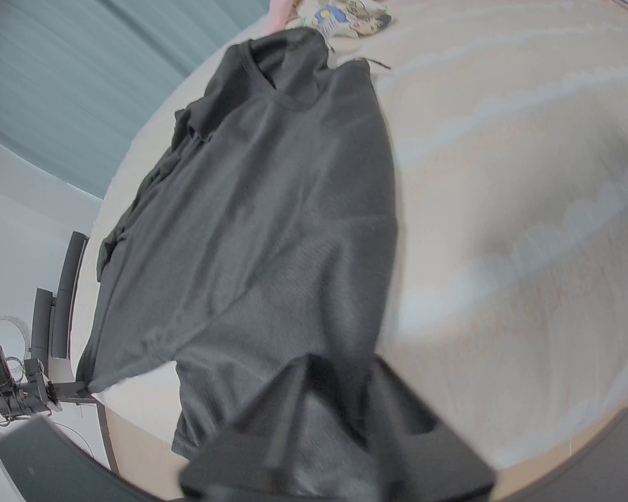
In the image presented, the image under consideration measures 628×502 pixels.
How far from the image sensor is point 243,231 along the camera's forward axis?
0.181m

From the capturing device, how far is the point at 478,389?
0.187 ft

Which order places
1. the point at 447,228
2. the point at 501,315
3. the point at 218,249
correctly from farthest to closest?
1. the point at 218,249
2. the point at 447,228
3. the point at 501,315

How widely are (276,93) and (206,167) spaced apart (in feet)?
0.426

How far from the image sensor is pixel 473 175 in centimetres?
8.1

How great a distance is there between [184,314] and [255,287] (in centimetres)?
10.7

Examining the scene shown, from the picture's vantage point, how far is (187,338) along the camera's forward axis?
178 millimetres

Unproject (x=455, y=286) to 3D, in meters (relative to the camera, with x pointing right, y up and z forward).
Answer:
(0.056, -0.014, 0.073)

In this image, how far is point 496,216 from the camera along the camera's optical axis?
2.80 inches

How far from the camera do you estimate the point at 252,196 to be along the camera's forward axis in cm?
19.0

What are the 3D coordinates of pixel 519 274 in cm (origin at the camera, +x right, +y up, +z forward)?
(8.0, -1.0, 6.1)

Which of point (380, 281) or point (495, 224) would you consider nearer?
point (495, 224)

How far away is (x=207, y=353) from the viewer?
15.5 centimetres

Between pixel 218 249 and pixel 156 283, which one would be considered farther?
pixel 156 283

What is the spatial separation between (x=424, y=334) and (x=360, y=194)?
0.288 ft

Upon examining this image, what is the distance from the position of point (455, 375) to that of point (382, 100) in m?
0.168

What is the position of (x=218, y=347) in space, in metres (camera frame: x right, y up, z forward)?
(-0.075, -0.075, 0.150)

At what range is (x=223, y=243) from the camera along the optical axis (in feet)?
0.621

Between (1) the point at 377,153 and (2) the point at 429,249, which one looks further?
(1) the point at 377,153

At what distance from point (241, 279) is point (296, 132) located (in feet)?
0.455

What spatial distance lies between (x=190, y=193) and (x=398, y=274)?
26.0cm

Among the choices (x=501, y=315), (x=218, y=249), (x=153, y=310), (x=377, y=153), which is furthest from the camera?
(x=153, y=310)

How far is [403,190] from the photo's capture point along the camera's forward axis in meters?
0.100
